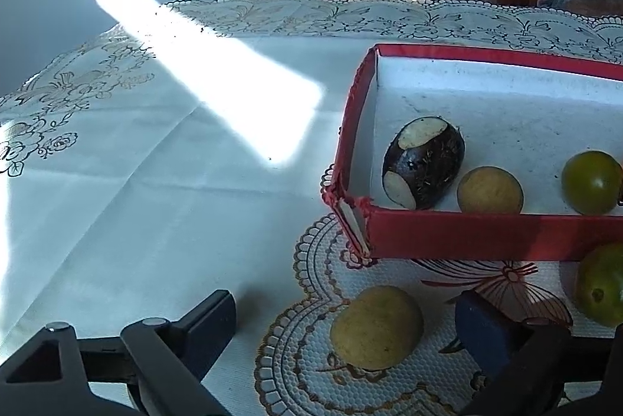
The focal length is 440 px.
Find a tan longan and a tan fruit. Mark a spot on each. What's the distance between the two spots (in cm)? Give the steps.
Tan longan: at (488, 190), depth ~ 18.6 cm
Tan fruit: at (376, 328), depth ~ 13.5 cm
Difference across the image ~ 6.8 cm
Depth difference = 18.6 - 13.5 = 5.1 cm
Straight-line distance = sqrt(difference across the image**2 + depth difference**2) = sqrt(6.8**2 + 5.1**2) = 8.5 cm
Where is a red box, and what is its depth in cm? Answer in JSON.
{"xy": [527, 226], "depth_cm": 16.1}
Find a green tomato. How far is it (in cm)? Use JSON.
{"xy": [614, 285], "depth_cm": 14.1}
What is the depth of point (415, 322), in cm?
14.0
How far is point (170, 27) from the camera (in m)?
0.524
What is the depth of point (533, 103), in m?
0.311
